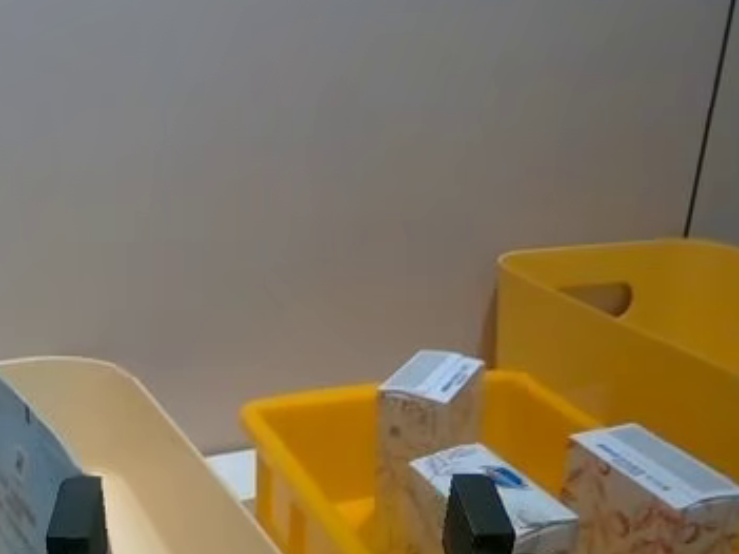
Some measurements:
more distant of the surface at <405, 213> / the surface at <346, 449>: The surface at <405, 213>.
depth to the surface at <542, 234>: 60.7 centimeters.
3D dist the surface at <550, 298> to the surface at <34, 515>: 38.3 centimeters.
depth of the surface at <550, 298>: 52.2 centimeters.
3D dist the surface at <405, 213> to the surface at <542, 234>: 11.4 centimeters.
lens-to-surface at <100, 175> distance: 44.6 centimeters.
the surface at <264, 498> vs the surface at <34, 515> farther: The surface at <264, 498>.
